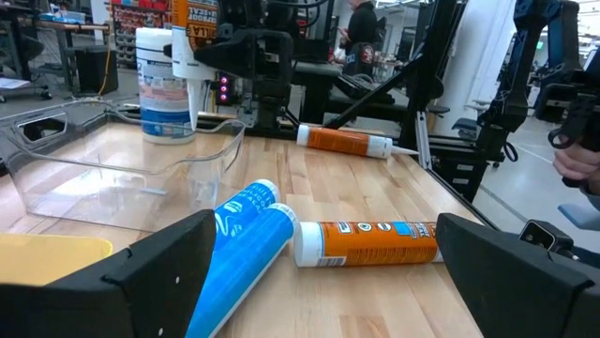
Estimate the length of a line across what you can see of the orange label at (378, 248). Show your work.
Actual size ≈ 4.5 cm
Endpoints: (378, 223), (378, 264)
Apparent size = 264 - 223 = 41 px
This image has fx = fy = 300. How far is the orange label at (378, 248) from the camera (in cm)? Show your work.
Depth = focal length * actual size / apparent size = 300 * 4.5 / 41 = 32.9 cm
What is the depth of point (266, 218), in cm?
33.2
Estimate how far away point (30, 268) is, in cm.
24.0
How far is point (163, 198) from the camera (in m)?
0.375
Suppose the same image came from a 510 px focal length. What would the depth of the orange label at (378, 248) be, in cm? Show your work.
Depth = focal length * actual size / apparent size = 510 * 4.5 / 41 = 56.0 cm
